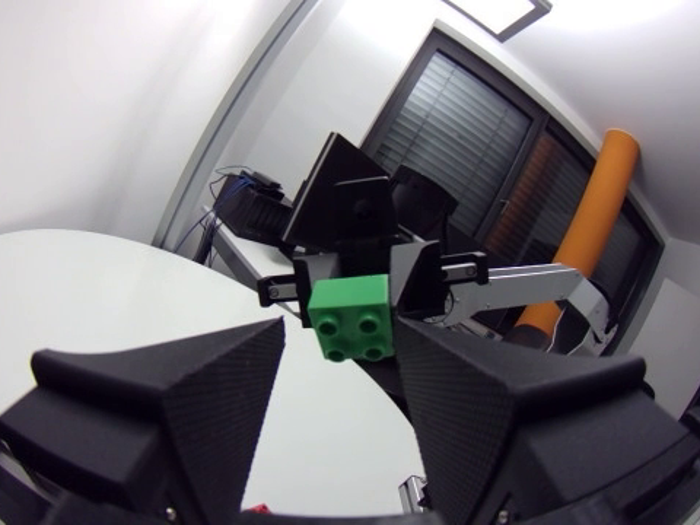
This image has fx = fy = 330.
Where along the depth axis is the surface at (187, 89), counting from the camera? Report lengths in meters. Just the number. 0.849
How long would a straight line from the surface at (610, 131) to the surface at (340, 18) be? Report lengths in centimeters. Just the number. 249.5
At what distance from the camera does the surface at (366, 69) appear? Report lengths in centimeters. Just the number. 202.3
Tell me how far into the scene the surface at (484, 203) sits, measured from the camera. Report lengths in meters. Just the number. 2.780
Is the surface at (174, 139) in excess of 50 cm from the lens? yes
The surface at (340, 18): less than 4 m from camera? yes
